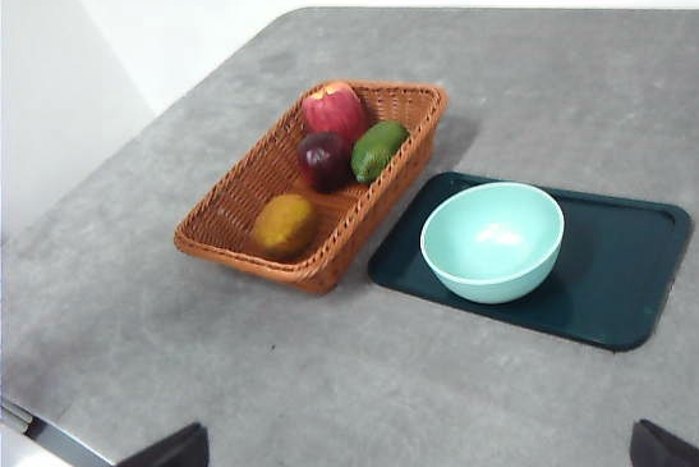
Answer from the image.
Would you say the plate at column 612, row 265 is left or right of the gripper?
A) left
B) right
B)

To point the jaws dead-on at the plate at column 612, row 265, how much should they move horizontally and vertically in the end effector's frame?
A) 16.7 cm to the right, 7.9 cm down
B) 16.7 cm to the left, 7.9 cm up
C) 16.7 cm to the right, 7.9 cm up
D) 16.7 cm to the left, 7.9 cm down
A)

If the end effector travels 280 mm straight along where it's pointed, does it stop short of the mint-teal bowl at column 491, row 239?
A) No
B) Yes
B)

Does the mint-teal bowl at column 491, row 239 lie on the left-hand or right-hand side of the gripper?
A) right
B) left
A)

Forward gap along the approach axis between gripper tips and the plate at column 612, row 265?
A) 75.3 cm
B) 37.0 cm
B)

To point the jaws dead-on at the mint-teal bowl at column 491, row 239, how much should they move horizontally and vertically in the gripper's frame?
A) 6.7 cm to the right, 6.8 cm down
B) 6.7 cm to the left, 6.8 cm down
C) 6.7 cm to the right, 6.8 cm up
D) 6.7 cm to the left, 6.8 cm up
A)

